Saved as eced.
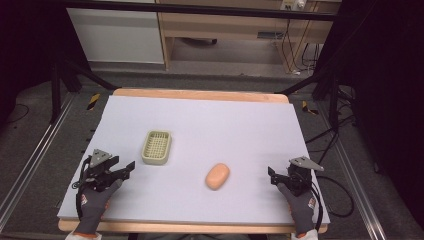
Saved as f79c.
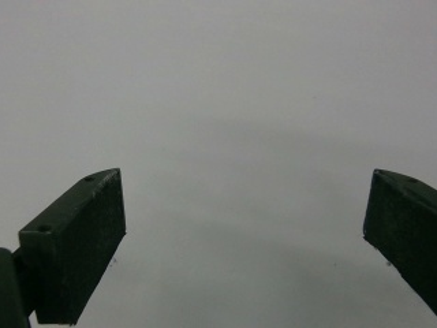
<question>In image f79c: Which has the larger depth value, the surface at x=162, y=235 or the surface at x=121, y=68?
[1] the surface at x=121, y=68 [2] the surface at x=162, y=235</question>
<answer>[1]</answer>
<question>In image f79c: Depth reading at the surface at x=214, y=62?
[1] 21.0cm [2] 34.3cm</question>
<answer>[1]</answer>
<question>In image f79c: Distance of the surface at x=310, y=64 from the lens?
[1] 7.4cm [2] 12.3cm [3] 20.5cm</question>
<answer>[3]</answer>
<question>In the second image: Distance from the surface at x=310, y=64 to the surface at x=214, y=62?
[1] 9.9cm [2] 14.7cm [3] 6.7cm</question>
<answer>[3]</answer>
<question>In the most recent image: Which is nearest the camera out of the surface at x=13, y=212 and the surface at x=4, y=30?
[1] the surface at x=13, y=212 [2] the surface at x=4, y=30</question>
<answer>[1]</answer>
